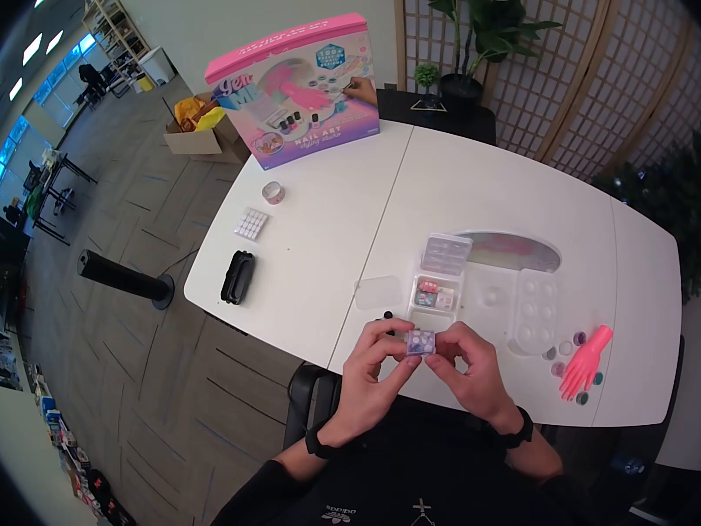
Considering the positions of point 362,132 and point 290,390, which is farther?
point 362,132

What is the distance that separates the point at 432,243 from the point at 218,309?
0.469m

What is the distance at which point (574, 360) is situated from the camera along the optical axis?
37.5 cm

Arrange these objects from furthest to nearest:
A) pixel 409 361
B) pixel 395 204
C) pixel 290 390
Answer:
pixel 395 204, pixel 290 390, pixel 409 361

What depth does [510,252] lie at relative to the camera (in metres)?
0.396

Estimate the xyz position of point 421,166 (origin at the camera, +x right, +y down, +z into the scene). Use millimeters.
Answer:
(160, -220, 572)

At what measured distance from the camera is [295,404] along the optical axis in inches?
18.88

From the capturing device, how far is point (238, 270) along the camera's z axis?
55.3 cm

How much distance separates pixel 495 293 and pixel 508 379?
177 mm

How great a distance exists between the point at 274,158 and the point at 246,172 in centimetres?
9.3

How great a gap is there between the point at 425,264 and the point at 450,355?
180 mm

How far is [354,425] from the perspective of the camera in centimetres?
26.5

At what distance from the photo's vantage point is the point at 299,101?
47.2cm

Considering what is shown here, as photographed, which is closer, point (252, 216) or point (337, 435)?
point (337, 435)

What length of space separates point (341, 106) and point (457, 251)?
390 mm

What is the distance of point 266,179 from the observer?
0.627 m

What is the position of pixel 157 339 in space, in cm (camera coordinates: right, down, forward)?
(-129.1, 51.6, 140.5)

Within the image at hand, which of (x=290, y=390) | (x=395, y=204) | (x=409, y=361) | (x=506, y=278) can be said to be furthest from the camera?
(x=395, y=204)

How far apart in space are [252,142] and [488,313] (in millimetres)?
604

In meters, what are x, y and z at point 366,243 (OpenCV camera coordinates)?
(0.032, -0.039, 0.533)

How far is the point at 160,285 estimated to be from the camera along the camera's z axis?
4.747 feet

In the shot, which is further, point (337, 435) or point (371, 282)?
point (371, 282)

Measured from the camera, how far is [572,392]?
1.172ft
